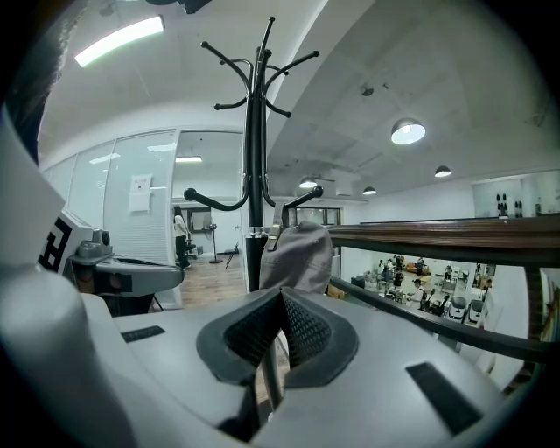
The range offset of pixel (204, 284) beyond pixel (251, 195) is six feet.
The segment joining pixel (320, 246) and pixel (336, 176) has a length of fifteen feet.
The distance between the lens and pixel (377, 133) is eight feet.
